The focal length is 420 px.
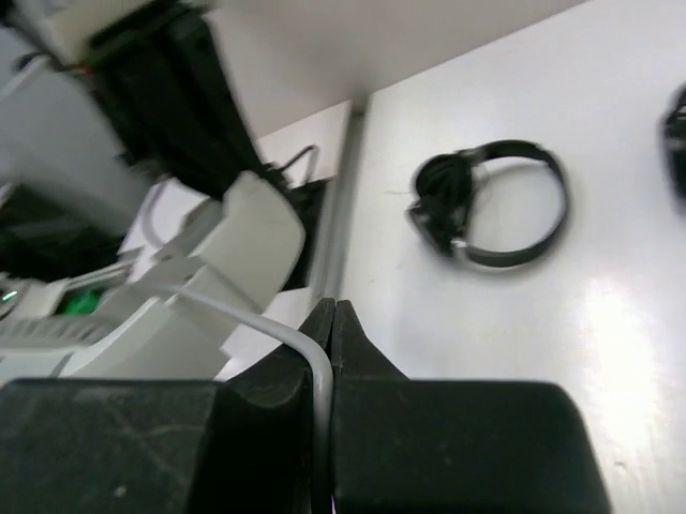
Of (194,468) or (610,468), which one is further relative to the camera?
(610,468)

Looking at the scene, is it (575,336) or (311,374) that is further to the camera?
(575,336)

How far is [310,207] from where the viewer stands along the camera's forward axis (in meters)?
0.666

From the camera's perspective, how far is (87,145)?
7.633ft

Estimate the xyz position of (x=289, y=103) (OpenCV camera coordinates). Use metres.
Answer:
(-0.121, -0.291, 0.811)

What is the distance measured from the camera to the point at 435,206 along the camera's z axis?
1.484ft

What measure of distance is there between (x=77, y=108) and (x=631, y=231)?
266.1cm

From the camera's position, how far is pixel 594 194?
1.419 ft

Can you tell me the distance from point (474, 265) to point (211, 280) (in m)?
0.352

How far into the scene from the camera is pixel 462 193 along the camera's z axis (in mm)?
468

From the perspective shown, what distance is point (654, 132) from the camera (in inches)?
17.03

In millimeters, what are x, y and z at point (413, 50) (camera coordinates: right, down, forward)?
(101, -336, 692)

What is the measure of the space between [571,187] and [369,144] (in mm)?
336

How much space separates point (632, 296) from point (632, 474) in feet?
0.472

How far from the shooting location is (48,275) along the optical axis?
2321mm

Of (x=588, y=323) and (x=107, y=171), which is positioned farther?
(x=107, y=171)

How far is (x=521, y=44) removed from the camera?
619 millimetres
